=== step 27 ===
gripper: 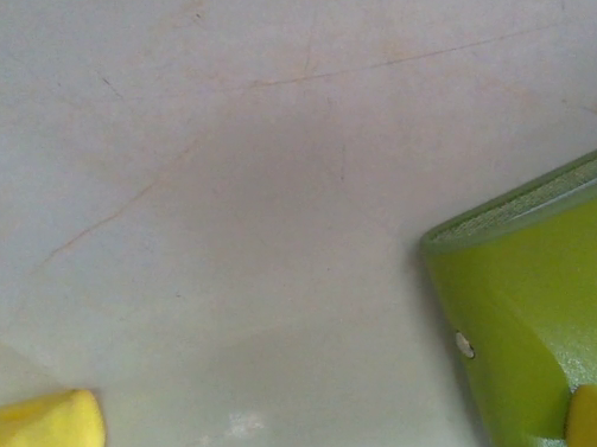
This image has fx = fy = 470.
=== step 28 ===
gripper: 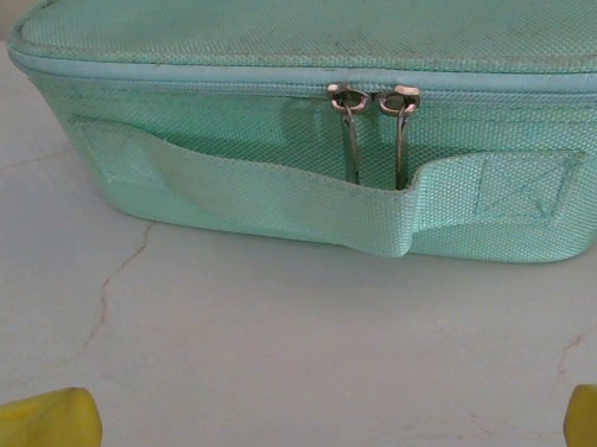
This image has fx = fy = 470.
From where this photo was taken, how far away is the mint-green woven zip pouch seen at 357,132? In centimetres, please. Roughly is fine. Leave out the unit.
15

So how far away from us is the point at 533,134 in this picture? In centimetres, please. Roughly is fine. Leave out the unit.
14

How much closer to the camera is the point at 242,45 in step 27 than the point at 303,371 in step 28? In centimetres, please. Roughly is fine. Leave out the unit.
8

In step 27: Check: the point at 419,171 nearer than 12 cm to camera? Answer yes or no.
Yes

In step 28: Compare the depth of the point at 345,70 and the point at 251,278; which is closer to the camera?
point at 345,70

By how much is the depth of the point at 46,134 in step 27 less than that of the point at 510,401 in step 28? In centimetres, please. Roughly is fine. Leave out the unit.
6

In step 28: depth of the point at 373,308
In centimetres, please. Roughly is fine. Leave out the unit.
18

